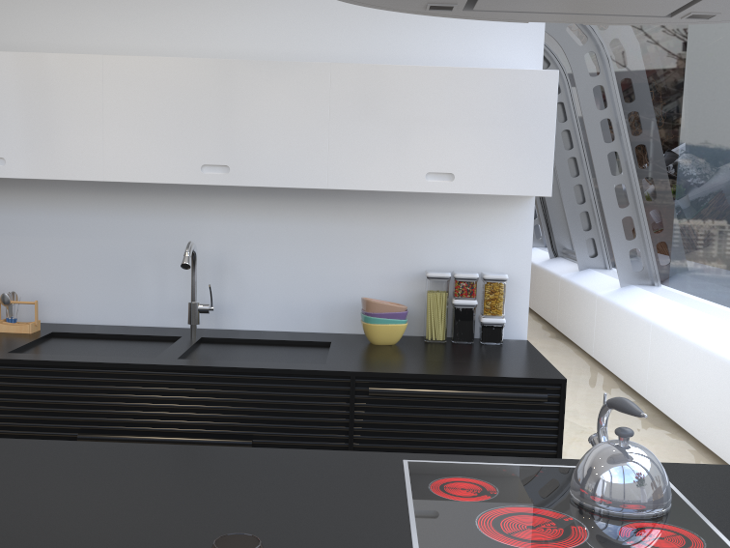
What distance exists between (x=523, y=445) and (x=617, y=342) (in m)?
4.13

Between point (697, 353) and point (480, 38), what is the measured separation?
8.68 feet

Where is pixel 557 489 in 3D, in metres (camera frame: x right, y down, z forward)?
(0.45, 0.50, 1.98)

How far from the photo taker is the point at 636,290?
7.42 m

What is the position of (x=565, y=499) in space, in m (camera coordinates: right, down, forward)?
(0.45, 0.50, 1.92)

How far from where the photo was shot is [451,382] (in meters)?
3.18

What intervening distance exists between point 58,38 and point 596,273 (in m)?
6.34

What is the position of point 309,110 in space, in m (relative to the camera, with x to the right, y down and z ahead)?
(-0.23, -0.67, 3.53)

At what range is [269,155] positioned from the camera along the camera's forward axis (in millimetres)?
3556

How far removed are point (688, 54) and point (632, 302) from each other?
2.11 metres

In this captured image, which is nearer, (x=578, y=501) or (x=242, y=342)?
(x=578, y=501)

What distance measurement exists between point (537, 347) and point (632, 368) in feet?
6.32

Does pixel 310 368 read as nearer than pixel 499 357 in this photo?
Yes

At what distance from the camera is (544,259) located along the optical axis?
10.9m

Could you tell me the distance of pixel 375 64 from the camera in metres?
3.51

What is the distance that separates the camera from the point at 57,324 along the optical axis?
155 inches

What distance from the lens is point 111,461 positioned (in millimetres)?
2068

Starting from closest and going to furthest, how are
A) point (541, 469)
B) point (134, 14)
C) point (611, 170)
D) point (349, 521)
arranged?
point (349, 521) < point (541, 469) < point (134, 14) < point (611, 170)

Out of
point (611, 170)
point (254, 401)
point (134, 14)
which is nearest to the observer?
point (254, 401)

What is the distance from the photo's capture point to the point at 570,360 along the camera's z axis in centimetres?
792

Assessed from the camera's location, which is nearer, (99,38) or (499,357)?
(499,357)

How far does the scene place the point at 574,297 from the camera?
339 inches

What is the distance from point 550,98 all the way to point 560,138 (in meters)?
5.78
